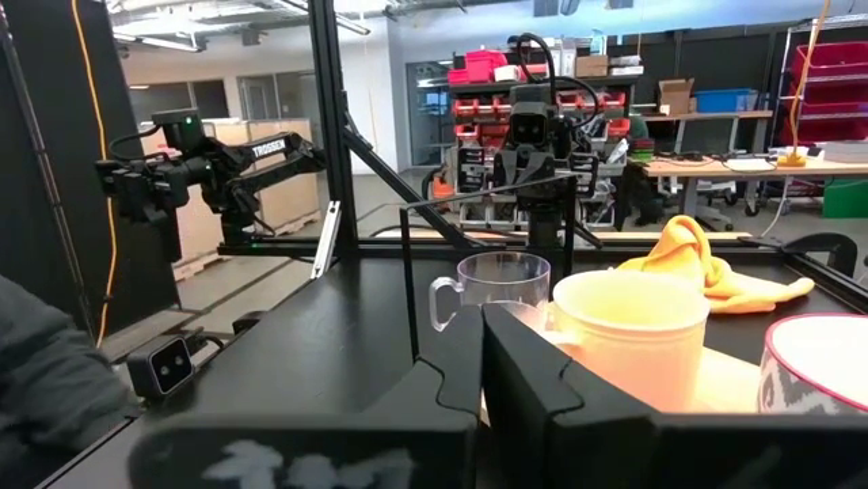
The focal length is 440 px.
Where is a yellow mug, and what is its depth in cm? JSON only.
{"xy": [631, 314], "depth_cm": 28.7}
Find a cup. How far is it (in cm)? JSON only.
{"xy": [495, 266], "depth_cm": 36.4}
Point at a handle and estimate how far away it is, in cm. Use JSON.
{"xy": [441, 283], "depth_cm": 33.3}
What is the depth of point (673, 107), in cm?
362.5
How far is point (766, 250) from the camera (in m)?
0.69
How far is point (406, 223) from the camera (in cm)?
35.3
